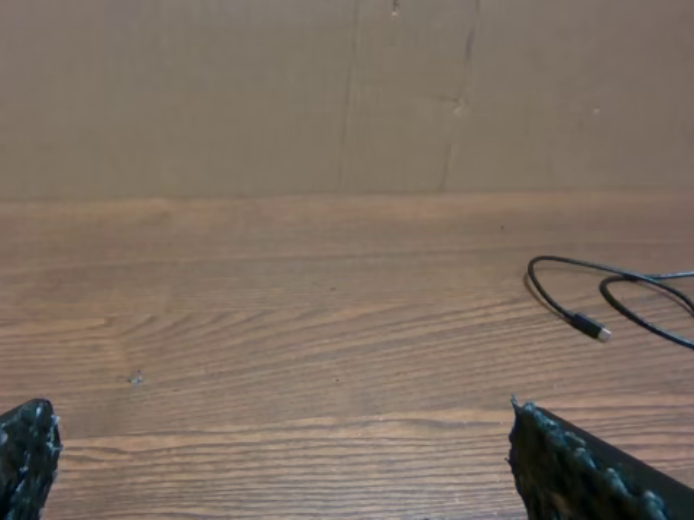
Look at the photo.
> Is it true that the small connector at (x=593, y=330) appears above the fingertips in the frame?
Yes.
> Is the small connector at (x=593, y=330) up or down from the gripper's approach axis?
The gripper should go down.
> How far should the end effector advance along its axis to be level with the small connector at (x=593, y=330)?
About 25.3 cm, forward only.
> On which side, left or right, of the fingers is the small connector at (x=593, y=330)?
Right, judging by the image.
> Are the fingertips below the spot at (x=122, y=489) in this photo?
No.
